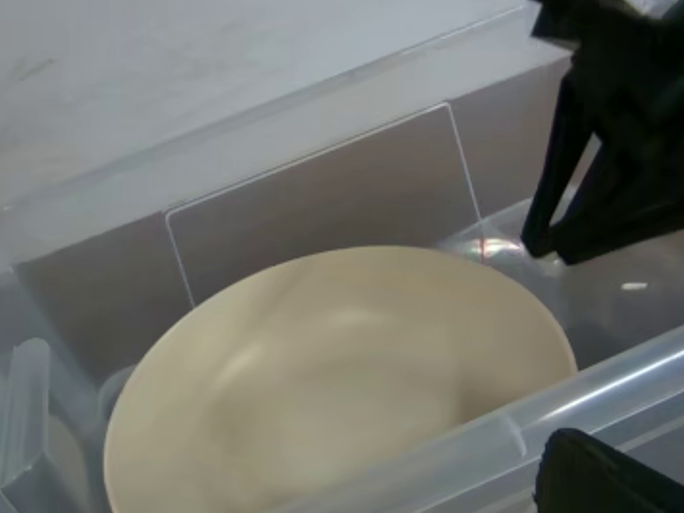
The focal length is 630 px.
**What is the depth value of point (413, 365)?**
321 millimetres.

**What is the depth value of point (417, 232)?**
433 millimetres.

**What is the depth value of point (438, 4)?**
616 millimetres.

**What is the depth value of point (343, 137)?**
387 millimetres.

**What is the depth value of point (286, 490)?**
291 millimetres.

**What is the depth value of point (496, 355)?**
287 millimetres.

